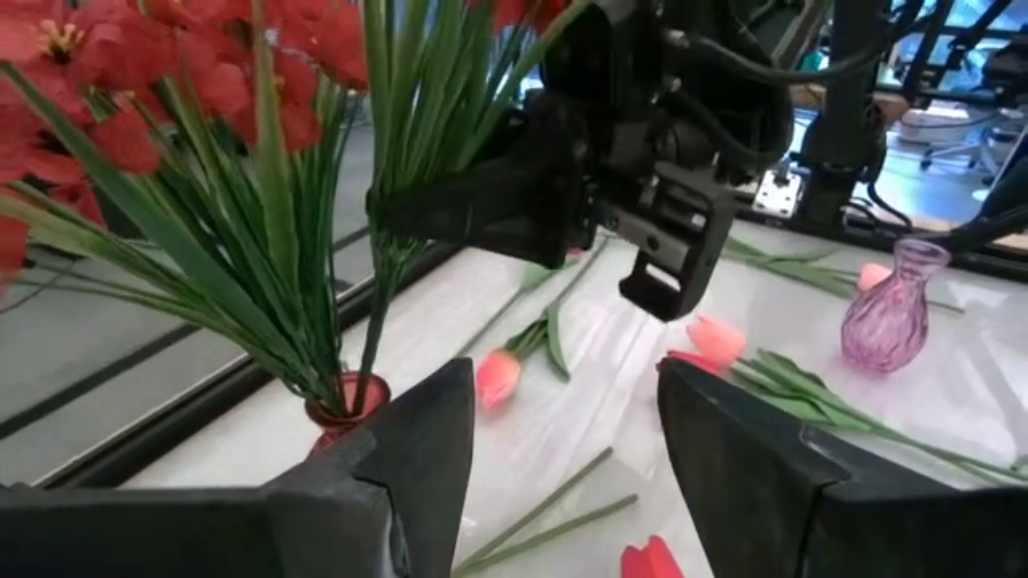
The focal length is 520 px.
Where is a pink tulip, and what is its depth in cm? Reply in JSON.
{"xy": [498, 376], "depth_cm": 37.6}
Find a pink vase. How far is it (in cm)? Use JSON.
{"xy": [887, 315], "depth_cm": 41.9}
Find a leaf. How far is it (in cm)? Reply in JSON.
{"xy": [554, 350], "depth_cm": 43.6}
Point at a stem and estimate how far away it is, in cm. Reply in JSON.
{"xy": [612, 508], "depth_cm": 31.7}
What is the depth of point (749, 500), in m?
0.071
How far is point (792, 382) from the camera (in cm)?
39.5
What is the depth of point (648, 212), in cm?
20.6
